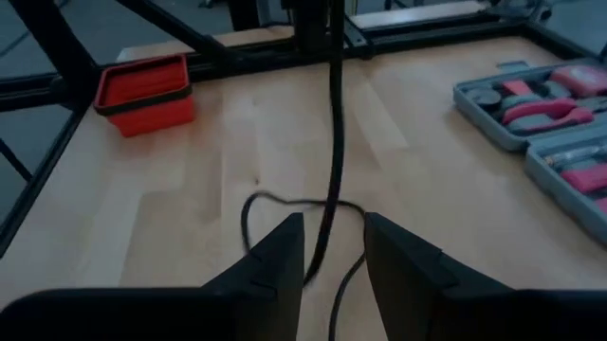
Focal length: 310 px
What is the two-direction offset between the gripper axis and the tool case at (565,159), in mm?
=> 244 millimeters right, 37 millimeters down
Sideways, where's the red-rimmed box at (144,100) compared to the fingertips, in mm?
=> 211 millimeters left
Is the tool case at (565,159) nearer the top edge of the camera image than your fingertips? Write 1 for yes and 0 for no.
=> 1
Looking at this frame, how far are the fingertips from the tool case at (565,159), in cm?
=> 31.0 centimeters
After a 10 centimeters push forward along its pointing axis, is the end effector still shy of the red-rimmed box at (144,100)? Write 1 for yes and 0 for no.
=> 1
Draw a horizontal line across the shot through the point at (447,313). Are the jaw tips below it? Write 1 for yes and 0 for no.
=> 0
